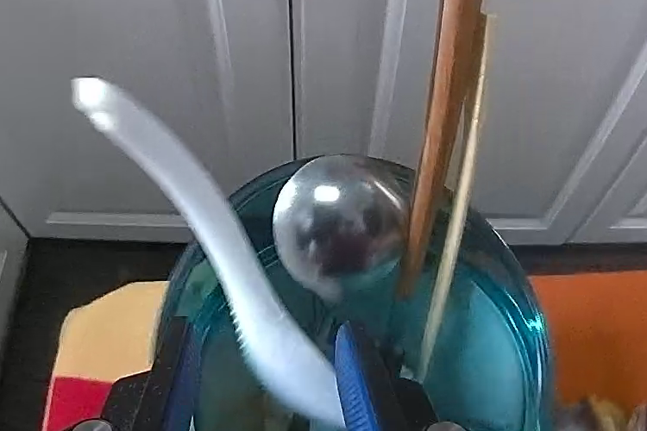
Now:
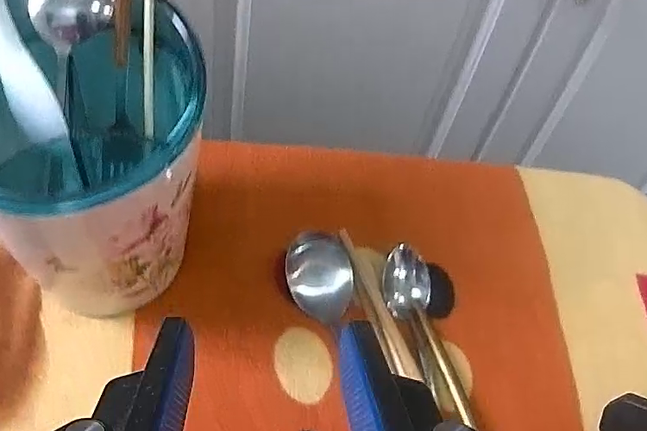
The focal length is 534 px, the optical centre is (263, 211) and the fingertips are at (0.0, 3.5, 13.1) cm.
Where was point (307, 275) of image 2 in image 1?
out of view
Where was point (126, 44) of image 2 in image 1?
[417, 275]
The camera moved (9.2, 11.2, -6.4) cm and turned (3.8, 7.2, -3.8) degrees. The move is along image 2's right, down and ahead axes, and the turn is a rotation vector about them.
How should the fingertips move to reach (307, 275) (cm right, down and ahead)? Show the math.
In image 1: out of view, so can't triangulate
Depth ≈ 28.8 cm
Right of the camera = (x - centre x) × depth / focal length = (307 - 263) × 28.8 / 534 = 2.4 cm
Down from the camera = (y - centre y) × depth / focal length = (275 - 211) × 28.8 / 534 = 3.5 cm
Offset = (right, down, depth) - fingertips = (2.4, 3.5, 28.8) - (0.0, 3.5, 13.1) = (2.4, 0.0, 15.7) cm
Between the fingers? no
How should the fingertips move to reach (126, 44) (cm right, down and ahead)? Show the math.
In image 1: (417, 275)
Lens distortion: small
With the camera's turn undone = (417, 275) rotated by (-3.8, -7.2, 3.8) degrees = (342, 317)
Parallax in y = 317 - 44 = 273 px
Pixels from centre = 317 - 211 = 106 px
Depth = (focal length × move down - pixels from centre × move ahead) / parallax = (534 × 11.2 - 106 × (-6.4)) / 273 = (5980.8 - (-678.4)) / 273 = 6659.2 / 273 = 24.4 cm
Right of the camera ≈ -6.7 cm
Down from the camera ≈ -8.1 cm
Offset = (right, down, depth) - fingertips = (-6.7, -8.1, 24.4) - (0.0, 3.5, 13.1) = (-6.7, -11.6, 11.3) cm
Between the fingers? no
